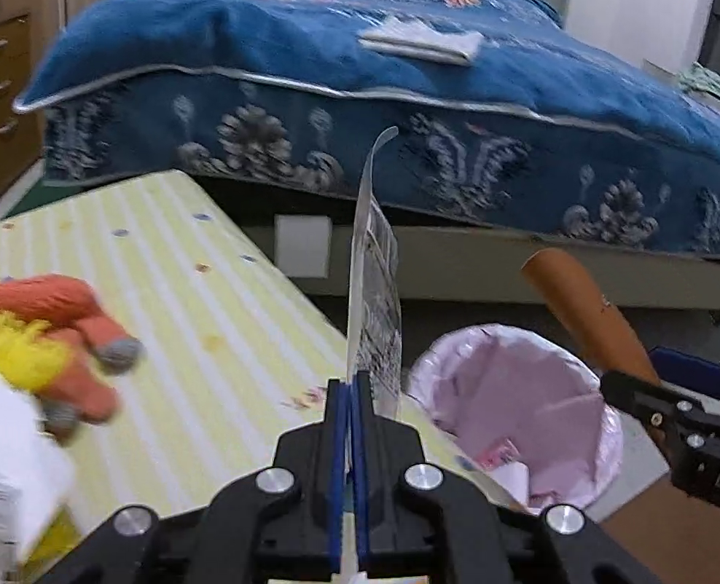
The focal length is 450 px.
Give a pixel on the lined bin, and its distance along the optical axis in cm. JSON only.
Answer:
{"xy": [522, 413], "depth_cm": 60.9}

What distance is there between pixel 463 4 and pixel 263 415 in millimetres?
2073

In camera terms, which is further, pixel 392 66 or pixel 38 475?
pixel 392 66

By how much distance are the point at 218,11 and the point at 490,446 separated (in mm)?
713

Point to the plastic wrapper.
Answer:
(374,296)

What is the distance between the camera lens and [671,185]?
640mm

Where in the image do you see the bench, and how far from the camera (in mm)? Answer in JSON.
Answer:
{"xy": [201, 304], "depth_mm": 318}

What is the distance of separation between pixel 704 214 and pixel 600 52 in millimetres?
1391

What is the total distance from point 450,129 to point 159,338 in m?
0.454

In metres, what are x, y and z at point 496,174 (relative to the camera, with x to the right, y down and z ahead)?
(0.198, -0.169, 0.614)

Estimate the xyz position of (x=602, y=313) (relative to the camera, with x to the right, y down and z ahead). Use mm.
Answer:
(122, 11, 203)

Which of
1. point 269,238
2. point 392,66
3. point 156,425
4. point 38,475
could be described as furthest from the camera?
point 269,238

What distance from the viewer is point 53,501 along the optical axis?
0.508ft

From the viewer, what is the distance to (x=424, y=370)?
50.0 cm

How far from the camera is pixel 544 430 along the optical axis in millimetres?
586

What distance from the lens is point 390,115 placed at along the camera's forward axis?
544mm

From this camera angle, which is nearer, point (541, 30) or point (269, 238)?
point (269, 238)

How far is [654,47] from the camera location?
1901 mm

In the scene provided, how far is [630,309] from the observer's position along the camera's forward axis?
43.36 inches

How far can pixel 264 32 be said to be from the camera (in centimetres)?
47.4
